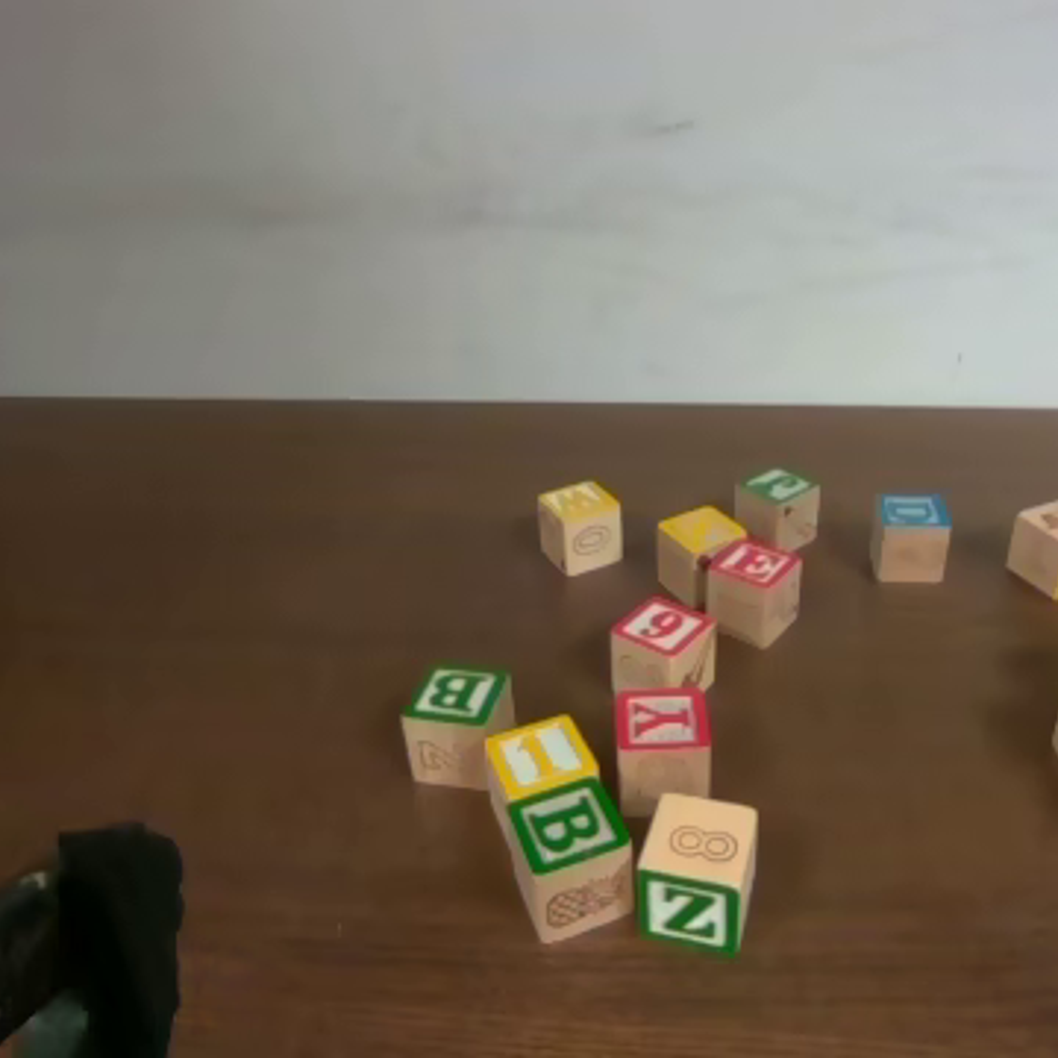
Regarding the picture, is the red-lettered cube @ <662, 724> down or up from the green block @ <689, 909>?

up

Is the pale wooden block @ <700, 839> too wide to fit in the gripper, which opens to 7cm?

no

